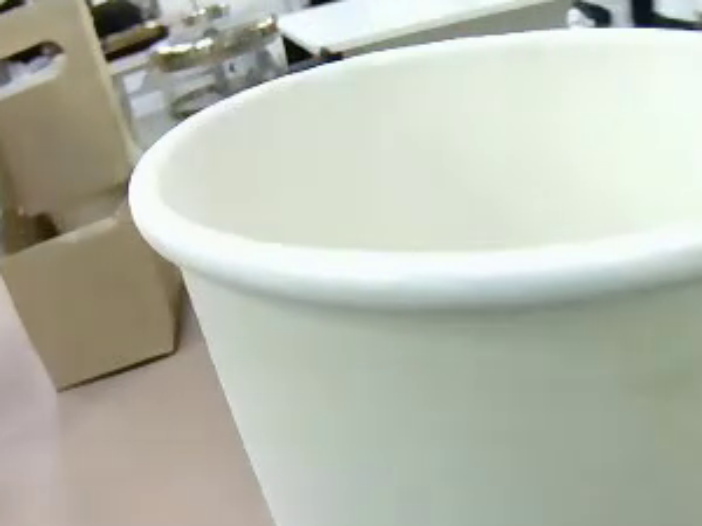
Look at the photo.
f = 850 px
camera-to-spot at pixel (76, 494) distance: 40.9 centimeters
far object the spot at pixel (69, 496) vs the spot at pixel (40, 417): the spot at pixel (40, 417)
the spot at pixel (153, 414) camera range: 46.2 centimeters
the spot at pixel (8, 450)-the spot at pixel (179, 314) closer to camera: the spot at pixel (8, 450)
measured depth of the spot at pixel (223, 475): 39.1 centimeters
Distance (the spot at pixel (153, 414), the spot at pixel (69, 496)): 7.2 centimeters
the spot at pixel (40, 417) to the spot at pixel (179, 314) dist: 11.7 centimeters
